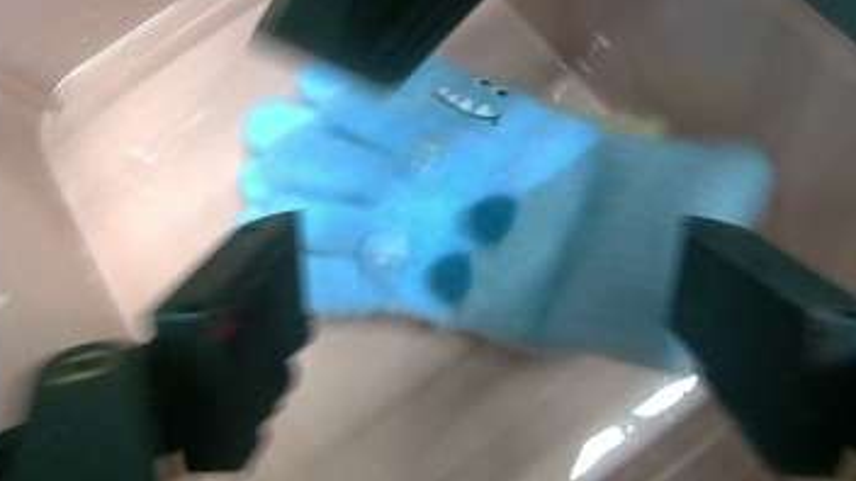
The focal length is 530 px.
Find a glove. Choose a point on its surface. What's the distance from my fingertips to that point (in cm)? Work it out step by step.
Where the fingertips would meet: at (485, 266), depth ~ 11.4 cm
Glove: at (460, 224), depth ~ 14.6 cm
Ahead = object depth - fingertip depth = 14.6 - 11.4 = 3.2 cm
Right of the fingertips ~ -0.4 cm
Down from the fingertips ~ -0.9 cm
Straight-line distance = sqrt(ahead**2 + right**2 + down**2) = sqrt(3.2**2 + (-0.4)**2 + (-0.9)**2) = 3.3 cm
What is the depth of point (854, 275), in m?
0.128
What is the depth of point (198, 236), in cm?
18.1
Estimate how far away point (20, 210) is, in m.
0.167
